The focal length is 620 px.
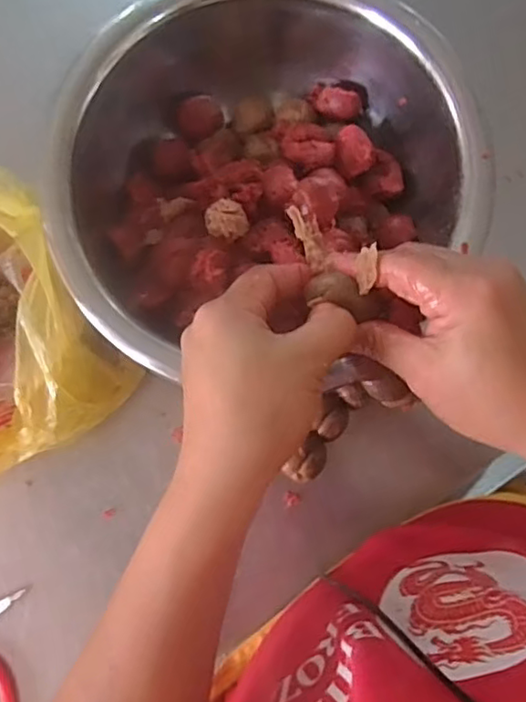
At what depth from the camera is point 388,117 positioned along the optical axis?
46.4 centimetres

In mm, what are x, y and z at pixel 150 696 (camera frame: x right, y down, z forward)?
(-47, 144, 261)

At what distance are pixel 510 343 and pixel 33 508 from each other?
1.216 ft

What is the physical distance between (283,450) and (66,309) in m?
0.20

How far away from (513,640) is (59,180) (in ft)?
1.19

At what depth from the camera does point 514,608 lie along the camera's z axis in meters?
0.27

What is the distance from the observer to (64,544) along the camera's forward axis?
0.47m

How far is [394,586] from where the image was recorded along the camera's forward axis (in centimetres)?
33.0

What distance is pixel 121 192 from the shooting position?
1.572ft

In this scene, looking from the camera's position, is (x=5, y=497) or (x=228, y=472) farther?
(x=5, y=497)

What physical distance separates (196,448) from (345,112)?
12.64 inches

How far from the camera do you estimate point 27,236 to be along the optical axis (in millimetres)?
390

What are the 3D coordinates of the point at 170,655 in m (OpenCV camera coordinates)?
(-0.040, 0.129, 0.264)

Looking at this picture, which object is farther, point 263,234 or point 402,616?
point 263,234

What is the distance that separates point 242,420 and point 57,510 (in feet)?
0.89

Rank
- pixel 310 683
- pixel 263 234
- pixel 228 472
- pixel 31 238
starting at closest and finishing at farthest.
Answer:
1. pixel 228 472
2. pixel 310 683
3. pixel 31 238
4. pixel 263 234

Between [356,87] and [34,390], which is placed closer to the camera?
[34,390]

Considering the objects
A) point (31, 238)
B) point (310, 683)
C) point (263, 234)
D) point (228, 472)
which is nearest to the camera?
point (228, 472)

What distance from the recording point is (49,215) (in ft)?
1.30

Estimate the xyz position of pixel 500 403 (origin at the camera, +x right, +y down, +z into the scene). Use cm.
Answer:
(10.4, 2.3, 27.2)

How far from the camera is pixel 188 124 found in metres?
0.48

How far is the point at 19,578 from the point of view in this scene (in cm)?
46.2

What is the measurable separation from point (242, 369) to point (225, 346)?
0.044ft
